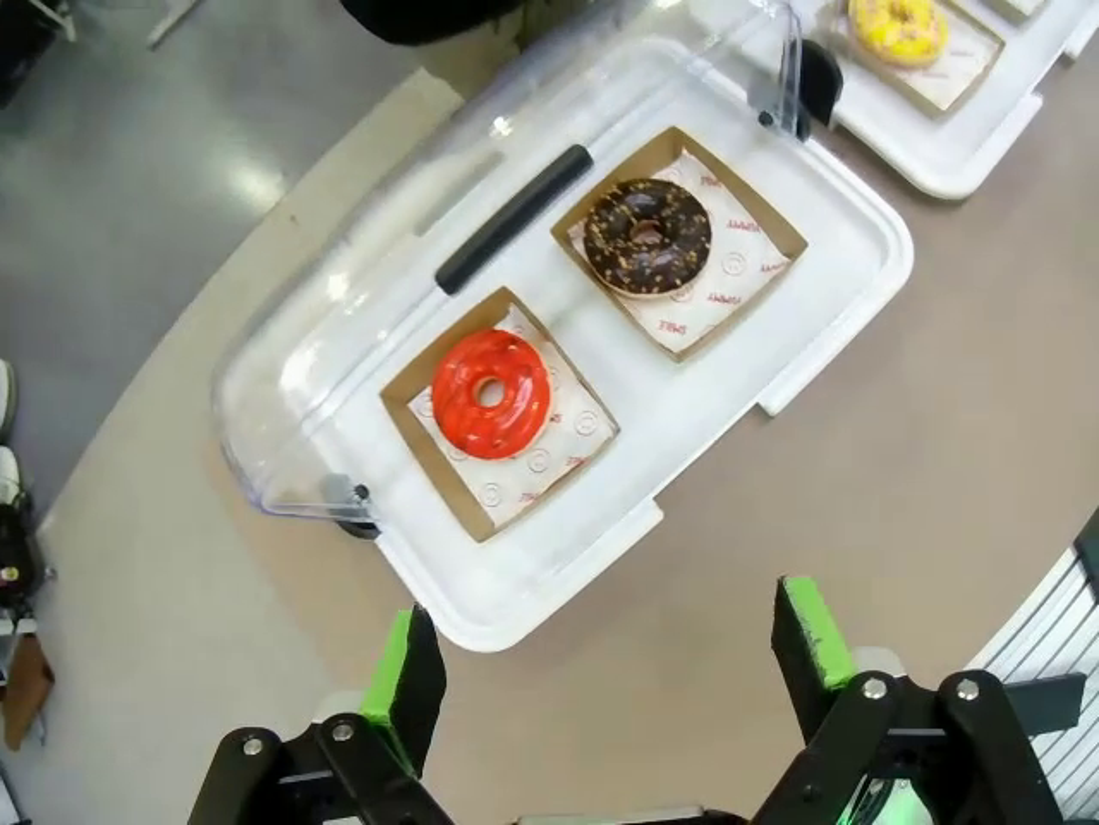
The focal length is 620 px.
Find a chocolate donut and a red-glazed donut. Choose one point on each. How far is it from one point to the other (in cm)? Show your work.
Chocolate donut: at (646, 231), depth ≈ 43.1 cm
Red-glazed donut: at (498, 430), depth ≈ 43.5 cm
Offset in the image plane ≈ 17.8 cm
Depth offset = 43.5 − 43.1 = 0.4 cm
Total distance = √(offset in the image plane² + depth offset²) = √(17.8² + 0.4²) = 17.8 cm
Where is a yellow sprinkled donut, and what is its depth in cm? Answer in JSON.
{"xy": [902, 33], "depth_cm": 39.8}
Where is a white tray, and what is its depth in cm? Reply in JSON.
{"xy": [490, 592], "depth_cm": 44.7}
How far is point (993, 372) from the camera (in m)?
0.386
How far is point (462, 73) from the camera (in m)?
0.875
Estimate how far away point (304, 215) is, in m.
1.642
